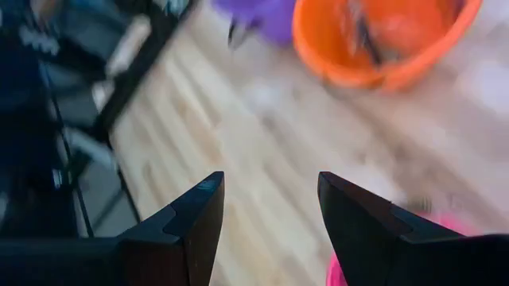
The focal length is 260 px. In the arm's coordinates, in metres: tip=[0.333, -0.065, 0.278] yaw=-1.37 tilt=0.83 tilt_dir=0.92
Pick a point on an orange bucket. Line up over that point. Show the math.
Orange bucket: pixel (417, 27)
Spot straight below the gripper: (388, 196)
Offset right in the image ≈ 0.060 m
Offset up in the image ≈ 0.208 m
Image right, in the arm's axes = (cos(yaw), sin(yaw)) = (cos(-1.37), sin(-1.37)) = (0.199, -0.980)
Image up, in the arm's axes = (-sin(yaw), cos(yaw)) = (0.980, 0.199)
Move = offset right * image right + offset up * image up = 0.060 * (0.199, -0.980) + 0.208 * (0.980, 0.199) = (0.216, -0.017) m
New position = tip + move = (0.333, -0.065) + (0.216, -0.017) = (0.549, -0.082) m
Length of the move = sqrt(0.216^2 + (-0.017)^2) = 0.217 m
Lined up before the move (within 0.02 m)? 0.217 >= 0.02, so no
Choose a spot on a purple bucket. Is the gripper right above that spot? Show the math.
Purple bucket: pixel (264, 16)
Spot straight below the gripper: (388, 196)
Offset right in the image ≈ -0.104 m
Offset up in the image ≈ 0.229 m
Image right, in the arm's axes = (cos(yaw), sin(yaw)) = (cos(-1.37), sin(-1.37)) = (0.199, -0.980)
Image up, in the arm's axes = (-sin(yaw), cos(yaw)) = (0.980, 0.199)
Move = offset right * image right + offset up * image up = -0.104 * (0.199, -0.980) + 0.229 * (0.980, 0.199) = (0.204, 0.147) m
New position = tip + move = (0.333, -0.065) + (0.204, 0.147) = (0.537, 0.082) m
Length of the move = sqrt(0.204^2 + 0.147^2) = 0.251 m
Lined up (within 0.02 m)? 0.251 >= 0.02, so no
